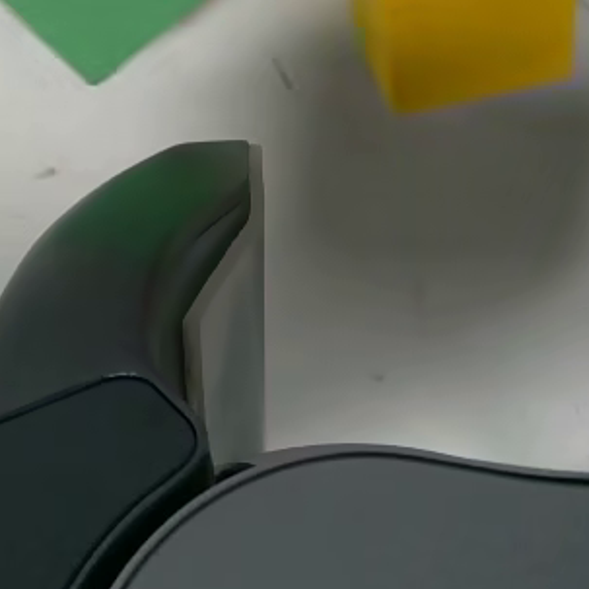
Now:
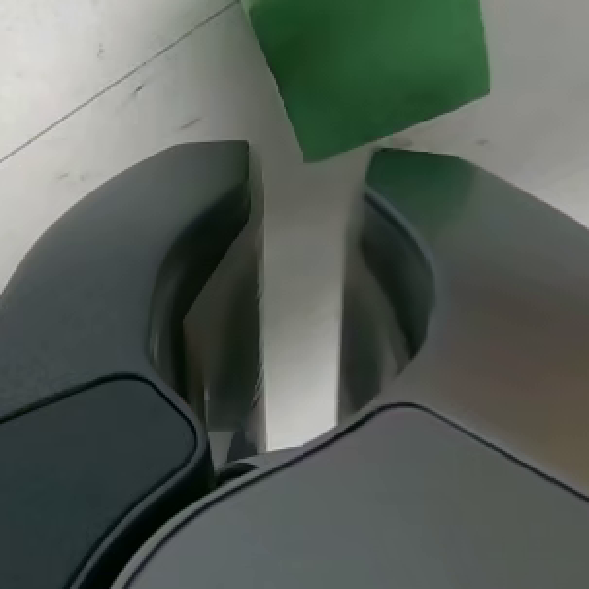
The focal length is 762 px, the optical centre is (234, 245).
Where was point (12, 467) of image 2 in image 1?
on the gripper
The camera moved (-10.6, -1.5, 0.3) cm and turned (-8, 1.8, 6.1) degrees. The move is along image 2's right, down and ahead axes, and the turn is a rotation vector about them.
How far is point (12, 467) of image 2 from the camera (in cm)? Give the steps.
Same point in image 1: it moves with the camera, so can't triangulate
Depth ~ 6.9 cm
